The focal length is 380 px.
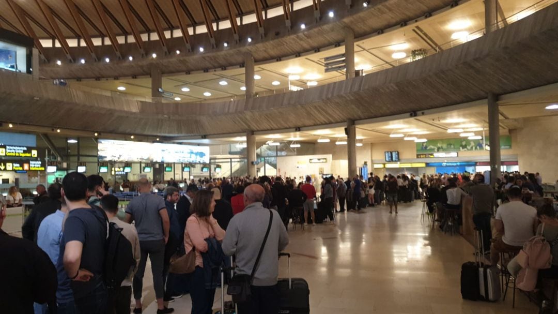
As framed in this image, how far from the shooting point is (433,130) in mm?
23438

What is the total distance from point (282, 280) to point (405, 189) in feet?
62.0

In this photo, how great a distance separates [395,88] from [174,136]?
52.2 ft

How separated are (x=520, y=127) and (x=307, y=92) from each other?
1407 cm

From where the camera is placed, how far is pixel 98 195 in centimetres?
554

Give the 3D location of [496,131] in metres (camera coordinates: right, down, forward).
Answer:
(7.94, -0.92, 13.91)

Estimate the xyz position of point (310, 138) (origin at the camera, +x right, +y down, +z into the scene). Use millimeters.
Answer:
(2373, -1373, 28953)

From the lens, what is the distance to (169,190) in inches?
221

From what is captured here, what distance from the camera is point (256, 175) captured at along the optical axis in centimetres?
2458

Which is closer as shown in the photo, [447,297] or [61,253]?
[61,253]

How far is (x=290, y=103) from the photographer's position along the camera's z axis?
20156mm

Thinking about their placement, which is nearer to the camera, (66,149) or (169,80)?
(66,149)

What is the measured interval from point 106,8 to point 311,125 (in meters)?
13.8

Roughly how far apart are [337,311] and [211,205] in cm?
227

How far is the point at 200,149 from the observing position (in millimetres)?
26969

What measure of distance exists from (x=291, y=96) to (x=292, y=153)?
11.2m

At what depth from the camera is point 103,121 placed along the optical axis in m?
20.6

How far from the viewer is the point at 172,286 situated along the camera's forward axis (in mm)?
4473

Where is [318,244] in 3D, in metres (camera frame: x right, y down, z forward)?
(0.96, 2.14, 9.29)

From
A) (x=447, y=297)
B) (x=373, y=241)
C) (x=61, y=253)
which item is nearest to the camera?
(x=61, y=253)

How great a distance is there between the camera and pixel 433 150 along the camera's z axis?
29.1 meters

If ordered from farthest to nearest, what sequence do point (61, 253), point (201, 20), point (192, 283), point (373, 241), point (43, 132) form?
point (201, 20)
point (43, 132)
point (373, 241)
point (192, 283)
point (61, 253)
